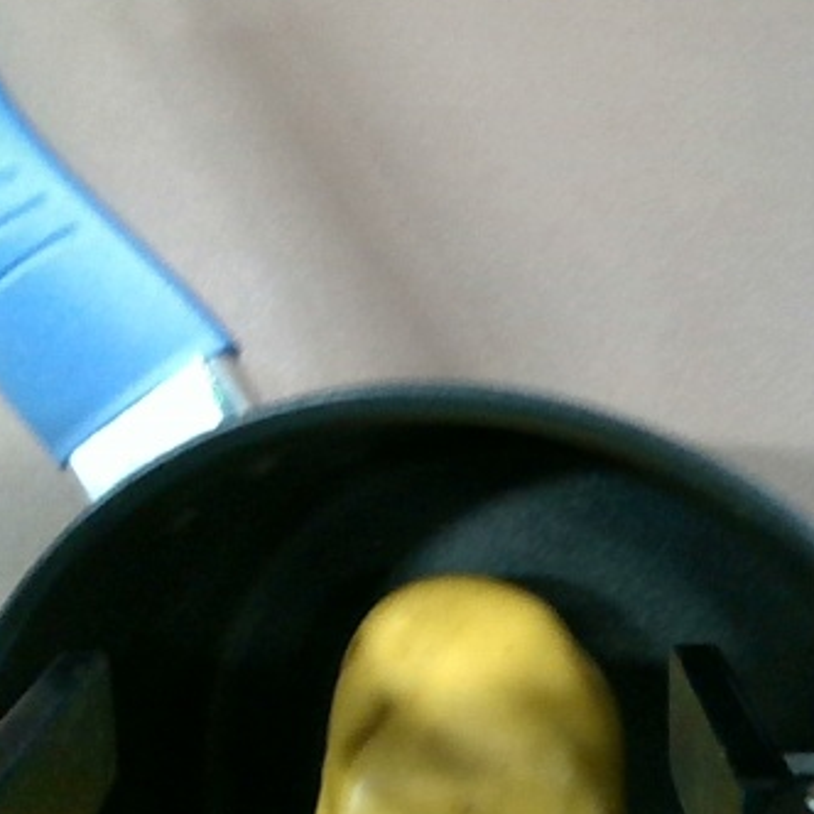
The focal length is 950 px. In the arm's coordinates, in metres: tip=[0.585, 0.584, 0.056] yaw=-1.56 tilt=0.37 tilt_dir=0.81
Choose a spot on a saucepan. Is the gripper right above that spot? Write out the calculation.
Saucepan: pixel (243, 530)
Where the gripper would land: (393, 664)
Gap right in the image: about -0.038 m
Gap up in the image: about 0.021 m
Image right, in the arm's axes = (cos(yaw), sin(yaw)) = (cos(-1.56), sin(-1.56)) = (0.011, -1.000)
Image up, in the arm's axes = (-sin(yaw), cos(yaw)) = (1.000, 0.011)
Move = gap right * image right + gap up * image up = -0.038 * (0.011, -1.000) + 0.021 * (1.000, 0.011) = (0.021, 0.038) m
Target = tip + move = (0.585, 0.584) + (0.021, 0.038) = (0.606, 0.622) m
Distance to move = sqrt(0.021^2 + 0.038^2) = 0.043 m
Lined up (within 0.02 m)? 0.043 >= 0.02, so no
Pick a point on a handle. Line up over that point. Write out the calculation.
Handle: pixel (69, 315)
Where the gripper would land: (393, 664)
Gap right in the image: about -0.043 m
Gap up in the image: about 0.059 m
Image right, in the arm's axes = (cos(yaw), sin(yaw)) = (cos(-1.56), sin(-1.56)) = (0.011, -1.000)
Image up, in the arm's axes = (-sin(yaw), cos(yaw)) = (1.000, 0.011)
Move = gap right * image right + gap up * image up = -0.043 * (0.011, -1.000) + 0.059 * (1.000, 0.011) = (0.059, 0.044) m
Target = tip + move = (0.585, 0.584) + (0.059, 0.044) = (0.644, 0.628) m
Distance to move = sqrt(0.059^2 + 0.044^2) = 0.074 m
Lined up before the move (within 0.02 m)? 0.074 >= 0.02, so no
